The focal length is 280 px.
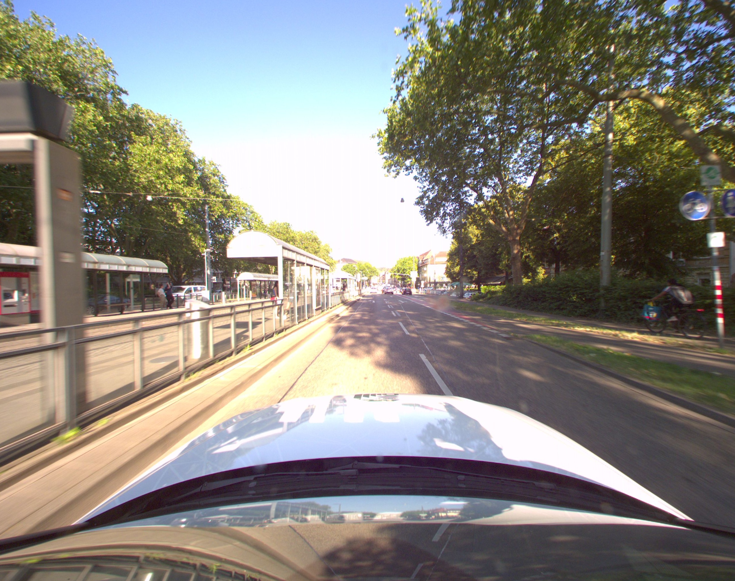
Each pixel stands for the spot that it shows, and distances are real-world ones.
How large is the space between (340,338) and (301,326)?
1757 mm

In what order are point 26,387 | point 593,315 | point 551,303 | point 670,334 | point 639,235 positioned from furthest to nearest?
1. point 639,235
2. point 551,303
3. point 593,315
4. point 670,334
5. point 26,387

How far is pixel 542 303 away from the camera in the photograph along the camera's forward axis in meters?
15.6

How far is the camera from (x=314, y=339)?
8131 mm

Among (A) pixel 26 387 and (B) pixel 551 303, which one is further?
(B) pixel 551 303

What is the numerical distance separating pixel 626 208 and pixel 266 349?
25569 millimetres

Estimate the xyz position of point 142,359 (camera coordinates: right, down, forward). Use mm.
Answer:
(-2704, 819, 3236)

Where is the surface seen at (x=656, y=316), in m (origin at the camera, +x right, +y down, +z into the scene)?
(8.05, 0.76, 7.79)

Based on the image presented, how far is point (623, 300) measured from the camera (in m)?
10.5

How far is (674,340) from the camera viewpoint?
260 inches

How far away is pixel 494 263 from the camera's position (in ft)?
134

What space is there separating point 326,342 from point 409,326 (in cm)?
386

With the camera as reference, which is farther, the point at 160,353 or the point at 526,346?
the point at 526,346

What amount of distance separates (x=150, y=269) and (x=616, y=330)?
21.3 m

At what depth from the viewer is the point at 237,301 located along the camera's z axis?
27.4 m

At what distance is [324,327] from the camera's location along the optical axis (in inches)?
415

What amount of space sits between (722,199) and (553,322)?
5.68 meters

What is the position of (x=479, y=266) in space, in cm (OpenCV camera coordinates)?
(1773, -361, 4554)

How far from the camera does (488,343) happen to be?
7461 mm

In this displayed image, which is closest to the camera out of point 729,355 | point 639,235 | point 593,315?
point 729,355

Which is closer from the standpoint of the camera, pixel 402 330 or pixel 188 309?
pixel 188 309

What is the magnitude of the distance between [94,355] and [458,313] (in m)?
14.8

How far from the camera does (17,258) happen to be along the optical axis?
31.8 ft
